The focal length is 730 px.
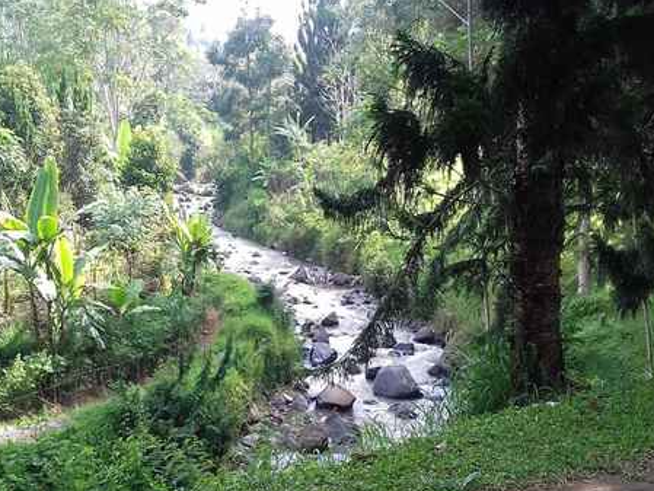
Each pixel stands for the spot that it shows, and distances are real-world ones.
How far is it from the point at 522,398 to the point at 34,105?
1995 cm

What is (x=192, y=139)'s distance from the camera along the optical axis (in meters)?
46.9

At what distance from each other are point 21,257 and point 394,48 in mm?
7959

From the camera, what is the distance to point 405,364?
1505 cm

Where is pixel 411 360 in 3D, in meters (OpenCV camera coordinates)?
(1.77, 2.41, 15.42)

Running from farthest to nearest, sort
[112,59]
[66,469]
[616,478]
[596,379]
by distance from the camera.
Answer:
[112,59], [596,379], [66,469], [616,478]

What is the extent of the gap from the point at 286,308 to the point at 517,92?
11.7m

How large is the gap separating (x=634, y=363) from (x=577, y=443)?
6704 millimetres

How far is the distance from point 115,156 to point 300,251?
363 inches

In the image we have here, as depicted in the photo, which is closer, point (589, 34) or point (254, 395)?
point (589, 34)

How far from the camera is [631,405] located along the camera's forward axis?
5.43m

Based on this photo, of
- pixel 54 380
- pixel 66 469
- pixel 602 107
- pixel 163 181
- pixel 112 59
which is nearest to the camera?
pixel 602 107

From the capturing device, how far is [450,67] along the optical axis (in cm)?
602

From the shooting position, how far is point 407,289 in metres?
6.39

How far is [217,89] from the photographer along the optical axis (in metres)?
53.3

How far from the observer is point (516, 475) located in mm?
4448

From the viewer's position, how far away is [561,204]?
6.19 m

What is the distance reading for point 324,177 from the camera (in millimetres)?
28906

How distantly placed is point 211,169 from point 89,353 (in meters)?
33.4

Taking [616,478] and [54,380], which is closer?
[616,478]

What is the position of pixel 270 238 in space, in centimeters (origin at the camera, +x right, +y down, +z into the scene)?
(-241, -31, 3113)

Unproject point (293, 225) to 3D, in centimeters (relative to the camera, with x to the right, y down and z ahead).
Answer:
(-133, -81, 2904)

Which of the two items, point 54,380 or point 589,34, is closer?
point 589,34
